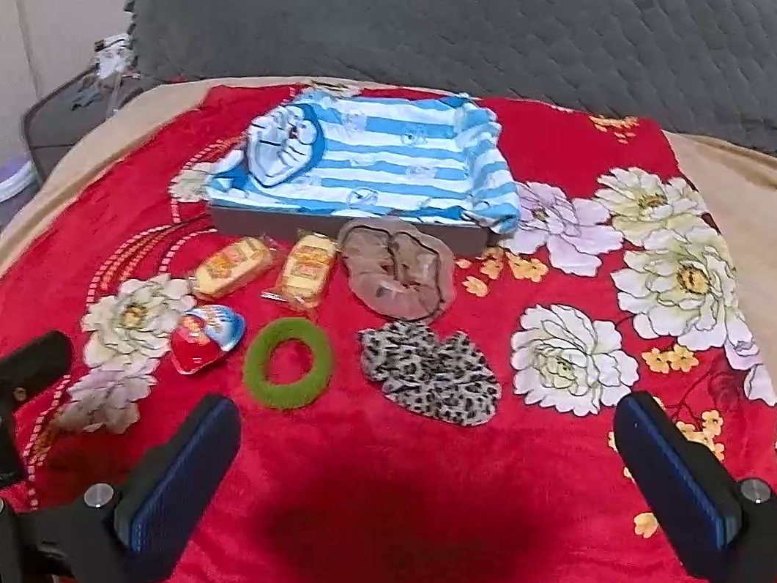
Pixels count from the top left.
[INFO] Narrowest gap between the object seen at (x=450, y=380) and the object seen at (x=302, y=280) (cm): 8
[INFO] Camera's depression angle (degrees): 47
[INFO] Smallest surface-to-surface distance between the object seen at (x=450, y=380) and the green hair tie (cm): 3
